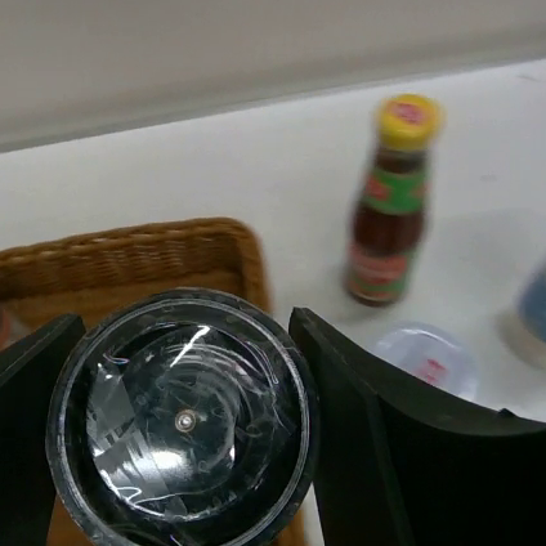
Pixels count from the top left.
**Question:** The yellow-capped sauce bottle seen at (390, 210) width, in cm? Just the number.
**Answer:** 3.9

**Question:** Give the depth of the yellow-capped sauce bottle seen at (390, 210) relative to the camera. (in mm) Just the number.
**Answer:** 308

